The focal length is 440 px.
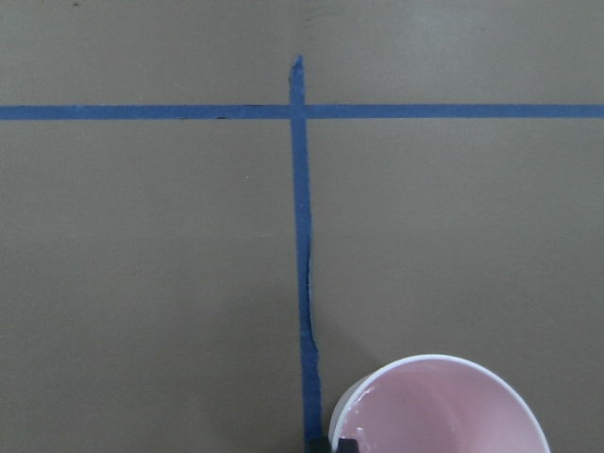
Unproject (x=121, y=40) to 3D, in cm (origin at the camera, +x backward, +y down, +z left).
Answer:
(-28.2, -12.2, 11.7)

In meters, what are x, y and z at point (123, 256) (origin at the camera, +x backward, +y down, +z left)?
(-0.243, 0.015, 0.099)

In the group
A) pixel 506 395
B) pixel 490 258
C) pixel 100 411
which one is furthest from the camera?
pixel 490 258

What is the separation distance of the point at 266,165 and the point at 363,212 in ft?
0.213

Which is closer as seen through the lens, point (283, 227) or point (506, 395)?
point (506, 395)

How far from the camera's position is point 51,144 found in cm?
25.8

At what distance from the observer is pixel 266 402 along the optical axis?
228 millimetres

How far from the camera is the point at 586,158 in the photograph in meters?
0.284

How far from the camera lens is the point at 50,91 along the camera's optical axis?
0.879 ft

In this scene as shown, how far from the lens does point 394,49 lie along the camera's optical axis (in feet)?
0.972

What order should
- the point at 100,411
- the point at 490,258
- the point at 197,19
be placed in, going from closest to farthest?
the point at 100,411
the point at 490,258
the point at 197,19

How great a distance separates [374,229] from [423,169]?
5.2cm

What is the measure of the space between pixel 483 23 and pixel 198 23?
197 mm

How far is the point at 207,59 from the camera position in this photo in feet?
0.927

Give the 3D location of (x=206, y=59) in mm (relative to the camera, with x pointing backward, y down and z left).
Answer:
(-283, -109, 62)

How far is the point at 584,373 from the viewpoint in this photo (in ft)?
0.804

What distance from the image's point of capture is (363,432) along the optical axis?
22.7 centimetres

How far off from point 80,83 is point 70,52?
0.96 inches

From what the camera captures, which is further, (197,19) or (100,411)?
(197,19)

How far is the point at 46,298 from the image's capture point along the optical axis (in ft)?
0.767

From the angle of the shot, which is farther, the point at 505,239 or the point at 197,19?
the point at 197,19

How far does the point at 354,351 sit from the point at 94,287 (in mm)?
145

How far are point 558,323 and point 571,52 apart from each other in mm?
192
